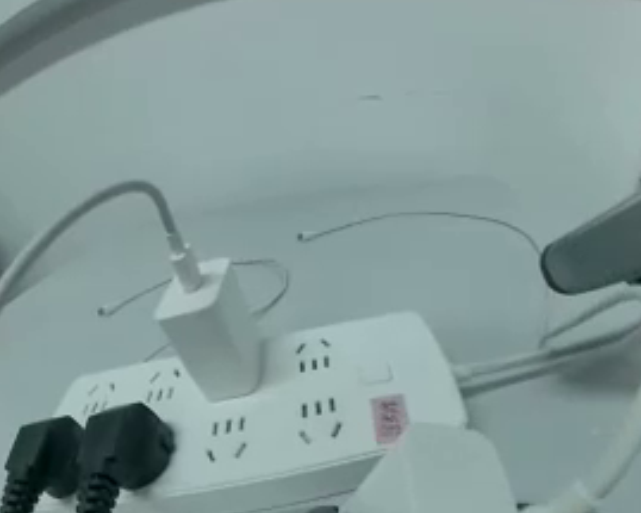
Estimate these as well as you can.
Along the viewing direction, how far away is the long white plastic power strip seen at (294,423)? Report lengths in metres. 0.150 metres
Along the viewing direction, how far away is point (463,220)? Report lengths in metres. 0.535 metres
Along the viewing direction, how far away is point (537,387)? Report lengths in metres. 0.170 metres
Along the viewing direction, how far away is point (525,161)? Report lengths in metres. 0.945 metres
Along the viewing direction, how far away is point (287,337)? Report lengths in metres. 0.204 metres
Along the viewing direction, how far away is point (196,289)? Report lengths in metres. 0.162 metres
